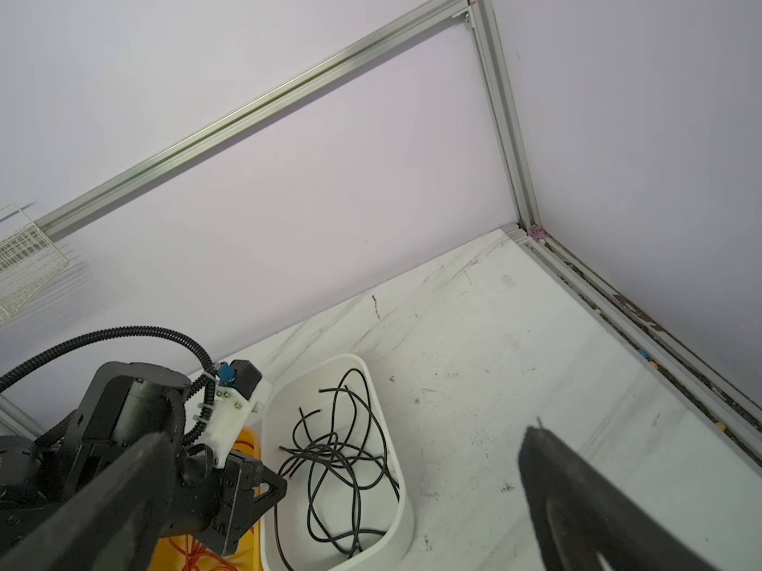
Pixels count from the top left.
Prompt: Operator question: how far should I jog the arm left/right and up/down to center on the white plastic tub at (299, 544)?
Response: Just 4.6 centimetres left and 39.4 centimetres down.

Prompt: Please estimate how far the white plastic tub at (299, 544) lies ahead of the gripper tips along its pointing axis.
Response: The white plastic tub at (299, 544) is 16.7 centimetres ahead.

